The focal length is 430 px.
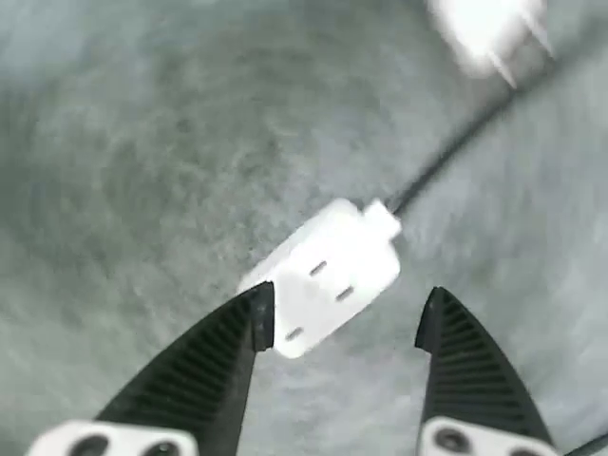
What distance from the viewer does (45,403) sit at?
16.6cm

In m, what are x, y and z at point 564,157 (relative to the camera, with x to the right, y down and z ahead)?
(0.082, -0.023, 0.140)

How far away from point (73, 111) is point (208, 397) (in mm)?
96

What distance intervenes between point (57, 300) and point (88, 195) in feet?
0.139

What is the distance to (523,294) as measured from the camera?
158mm

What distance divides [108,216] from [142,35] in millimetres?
57

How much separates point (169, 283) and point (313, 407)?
0.251 ft

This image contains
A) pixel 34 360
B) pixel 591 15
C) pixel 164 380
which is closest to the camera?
pixel 164 380

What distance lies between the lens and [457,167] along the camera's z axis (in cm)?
14.0

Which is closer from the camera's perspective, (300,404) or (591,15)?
(591,15)

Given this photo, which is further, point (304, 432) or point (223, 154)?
point (304, 432)

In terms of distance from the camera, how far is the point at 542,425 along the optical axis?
3.10 inches

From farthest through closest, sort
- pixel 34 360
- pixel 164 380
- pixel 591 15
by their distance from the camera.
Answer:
1. pixel 34 360
2. pixel 591 15
3. pixel 164 380

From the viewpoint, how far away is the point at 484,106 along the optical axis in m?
0.133

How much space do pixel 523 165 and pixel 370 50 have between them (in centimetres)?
6.3

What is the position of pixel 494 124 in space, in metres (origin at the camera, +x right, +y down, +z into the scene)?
(0.057, -0.033, 0.135)

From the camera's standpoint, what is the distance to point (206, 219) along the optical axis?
143 millimetres

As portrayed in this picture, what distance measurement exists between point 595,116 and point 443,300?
0.258ft

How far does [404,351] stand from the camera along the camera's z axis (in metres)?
0.165

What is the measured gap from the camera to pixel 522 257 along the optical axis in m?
0.152

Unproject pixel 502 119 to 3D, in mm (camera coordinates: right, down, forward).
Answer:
(59, -34, 135)

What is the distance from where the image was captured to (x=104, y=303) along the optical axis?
0.152 metres

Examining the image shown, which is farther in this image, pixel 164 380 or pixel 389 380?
pixel 389 380
